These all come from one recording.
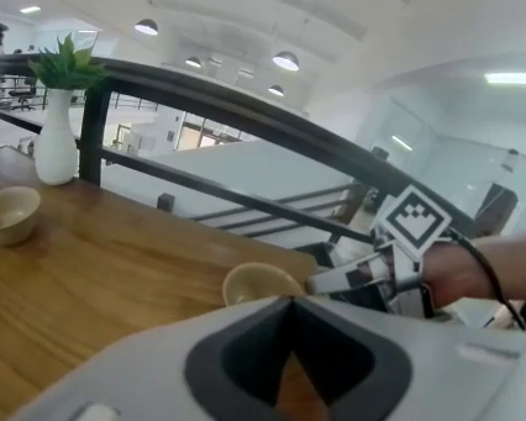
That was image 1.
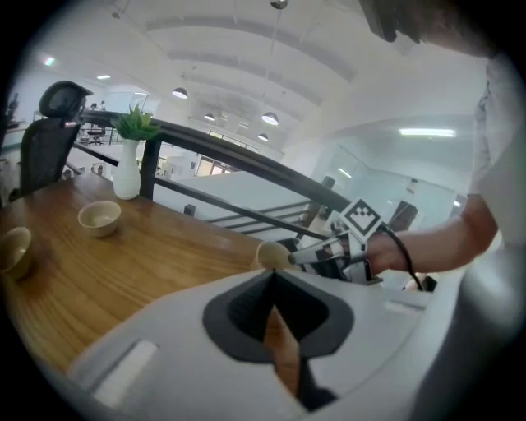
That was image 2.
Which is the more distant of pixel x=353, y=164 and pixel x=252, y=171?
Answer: pixel x=353, y=164
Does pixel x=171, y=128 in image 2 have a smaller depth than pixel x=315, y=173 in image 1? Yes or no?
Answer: Yes.
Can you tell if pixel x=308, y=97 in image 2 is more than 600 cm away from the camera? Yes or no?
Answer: No.
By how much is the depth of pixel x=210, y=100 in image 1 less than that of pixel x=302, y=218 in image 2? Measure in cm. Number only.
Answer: 202
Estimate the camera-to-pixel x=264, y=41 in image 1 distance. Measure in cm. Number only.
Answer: 421
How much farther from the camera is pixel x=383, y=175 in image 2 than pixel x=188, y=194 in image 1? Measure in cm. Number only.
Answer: 65
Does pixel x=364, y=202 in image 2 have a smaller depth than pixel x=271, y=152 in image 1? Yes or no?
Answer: Yes.
